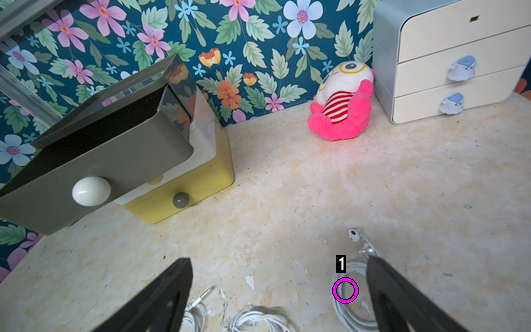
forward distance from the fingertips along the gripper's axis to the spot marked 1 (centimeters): 6.7
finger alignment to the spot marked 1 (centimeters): 8.0 to the right; 13.1 down
